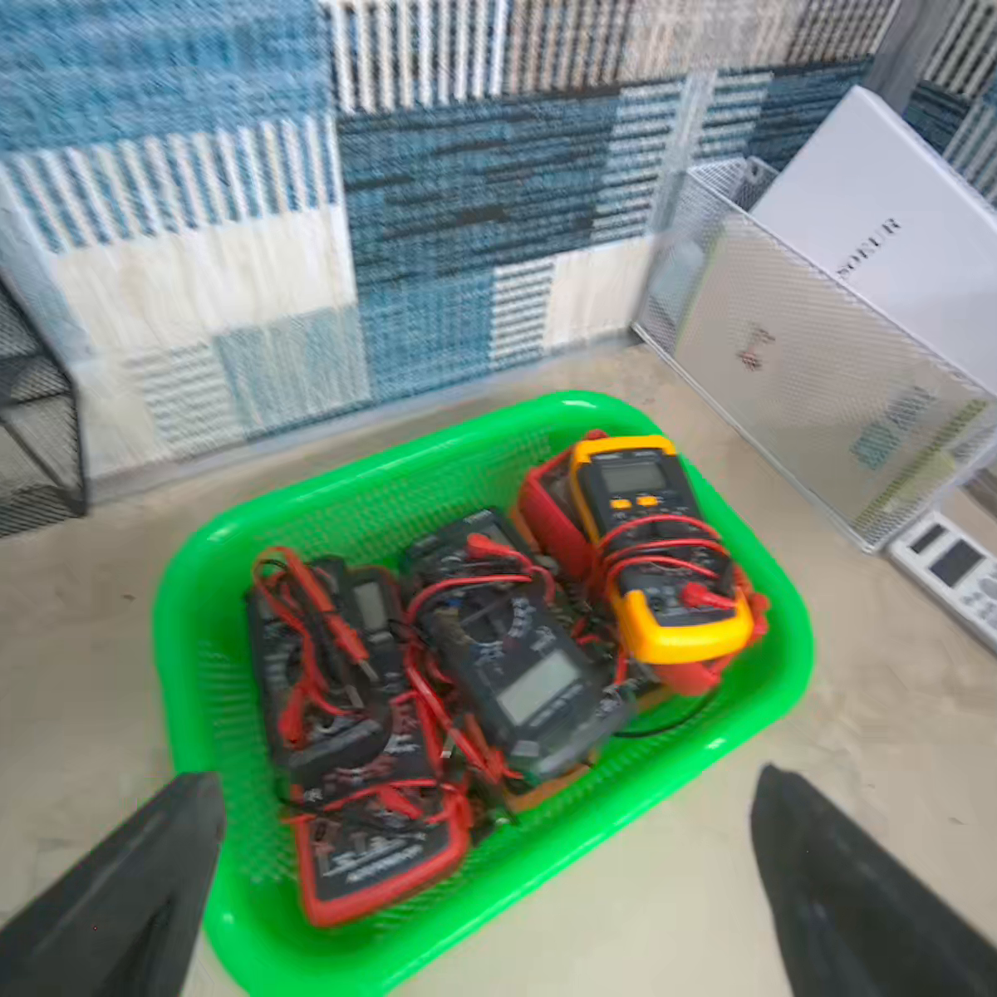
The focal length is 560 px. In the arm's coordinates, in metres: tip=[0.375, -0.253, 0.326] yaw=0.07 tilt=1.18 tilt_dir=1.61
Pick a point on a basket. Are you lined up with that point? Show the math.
Basket: pixel (713, 749)
Going straight down, the gripper lands at: (454, 919)
Error right in the picture ~ 0.139 m
Error up in the picture ~ 0.071 m
Picture right, in the arm's axes = (cos(yaw), sin(yaw)) = (cos(0.07), sin(0.07)) = (0.998, 0.070)
Picture up, in the arm's axes = (-sin(yaw), cos(yaw)) = (-0.070, 0.998)
Move = error right * picture right + error up * picture up = 0.139 * (0.998, 0.070) + 0.071 * (-0.070, 0.998) = (0.134, 0.081) m
Goal = tip + move = (0.375, -0.253) + (0.134, 0.081) = (0.509, -0.172) m
Distance to move = sqrt(0.134**2 + 0.081**2) = 0.157 m
Lined up (within 0.02 m)? 0.157 >= 0.02, so no
